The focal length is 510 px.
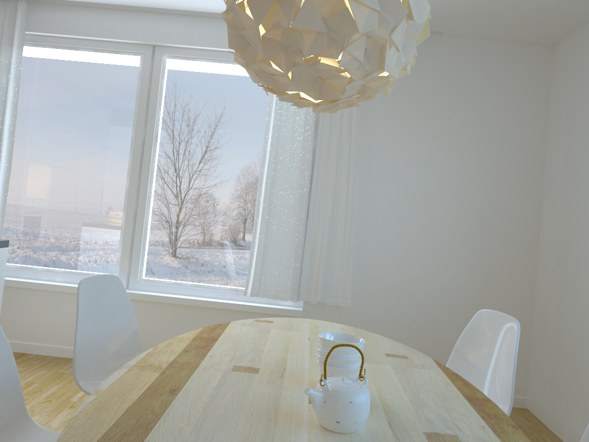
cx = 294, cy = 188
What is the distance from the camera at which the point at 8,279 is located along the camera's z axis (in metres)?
3.85

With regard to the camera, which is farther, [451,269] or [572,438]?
[451,269]

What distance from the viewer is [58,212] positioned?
4.01 meters

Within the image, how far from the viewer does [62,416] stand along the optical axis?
2.85 metres

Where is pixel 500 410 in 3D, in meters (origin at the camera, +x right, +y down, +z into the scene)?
(0.63, 0.68, 1.56)

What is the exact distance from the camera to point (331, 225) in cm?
376

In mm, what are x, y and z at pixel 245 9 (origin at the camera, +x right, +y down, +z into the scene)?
(-138, -509, 1445)

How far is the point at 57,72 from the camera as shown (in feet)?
13.3

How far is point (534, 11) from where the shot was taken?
3292 millimetres

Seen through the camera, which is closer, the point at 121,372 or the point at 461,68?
the point at 121,372

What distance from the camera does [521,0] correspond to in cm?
316

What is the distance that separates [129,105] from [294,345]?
2693 mm

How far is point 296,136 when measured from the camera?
3804 millimetres

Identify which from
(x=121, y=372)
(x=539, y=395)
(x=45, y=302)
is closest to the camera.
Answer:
(x=121, y=372)

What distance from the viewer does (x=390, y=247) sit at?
12.5ft

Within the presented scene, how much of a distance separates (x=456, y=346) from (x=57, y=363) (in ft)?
9.34

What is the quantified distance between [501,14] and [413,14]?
2.36 m

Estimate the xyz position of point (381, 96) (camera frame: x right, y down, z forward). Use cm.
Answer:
(66, -70, 388)

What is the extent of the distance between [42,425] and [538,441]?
290cm

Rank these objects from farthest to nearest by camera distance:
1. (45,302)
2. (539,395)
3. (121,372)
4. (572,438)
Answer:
(45,302), (539,395), (572,438), (121,372)

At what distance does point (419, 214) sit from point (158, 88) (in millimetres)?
2240

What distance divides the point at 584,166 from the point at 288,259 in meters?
2.06

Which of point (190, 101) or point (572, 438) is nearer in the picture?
point (572, 438)
